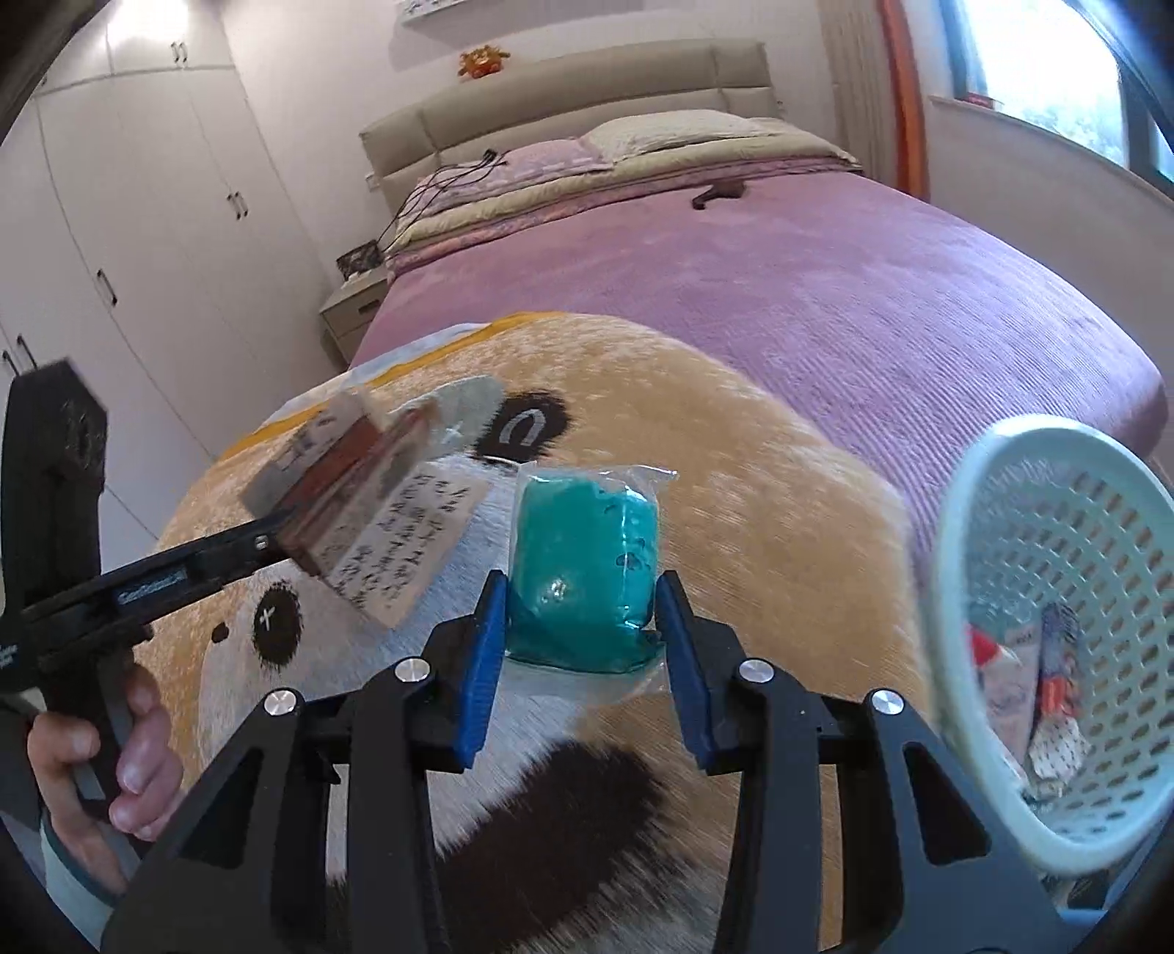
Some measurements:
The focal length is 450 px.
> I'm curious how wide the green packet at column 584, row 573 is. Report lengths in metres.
0.041
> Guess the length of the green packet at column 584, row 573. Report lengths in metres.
0.058
